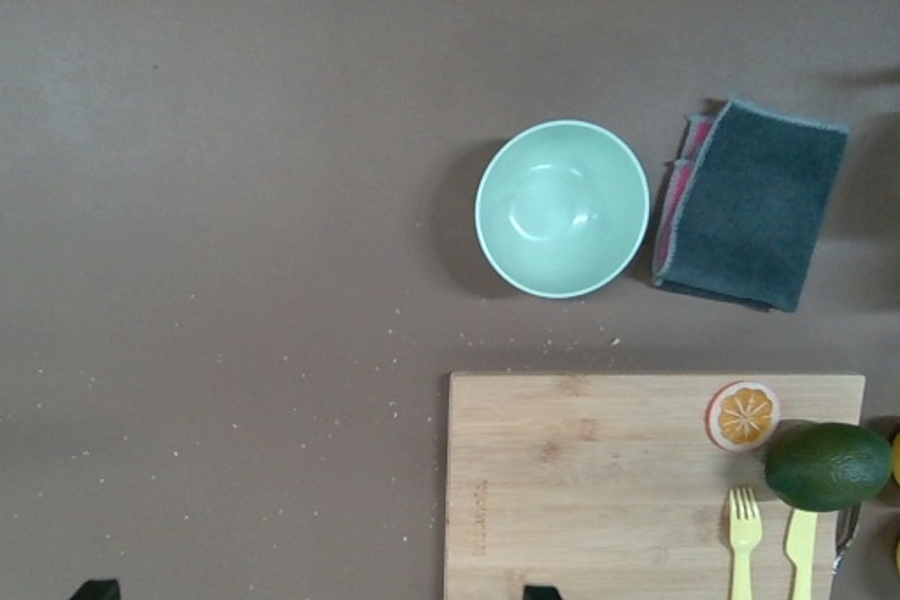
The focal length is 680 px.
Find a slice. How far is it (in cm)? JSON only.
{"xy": [744, 411], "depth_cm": 53.3}
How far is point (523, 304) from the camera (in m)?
0.532
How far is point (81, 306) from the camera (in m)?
0.533
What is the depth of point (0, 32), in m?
0.490
